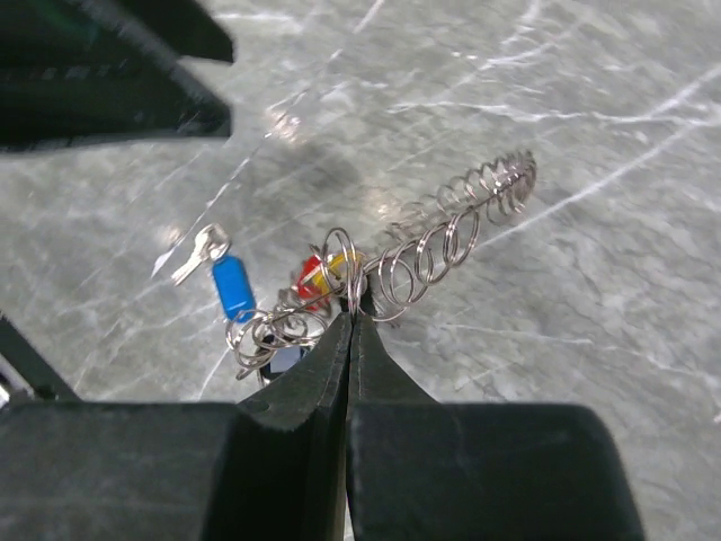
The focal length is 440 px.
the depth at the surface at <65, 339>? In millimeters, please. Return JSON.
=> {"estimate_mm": 327}
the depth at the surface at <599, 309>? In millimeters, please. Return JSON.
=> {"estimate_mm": 274}
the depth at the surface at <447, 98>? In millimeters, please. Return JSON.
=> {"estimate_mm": 300}
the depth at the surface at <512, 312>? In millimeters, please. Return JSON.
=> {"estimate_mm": 282}
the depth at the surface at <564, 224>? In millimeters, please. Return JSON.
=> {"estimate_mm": 282}
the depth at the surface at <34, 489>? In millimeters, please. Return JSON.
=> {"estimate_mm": 30}
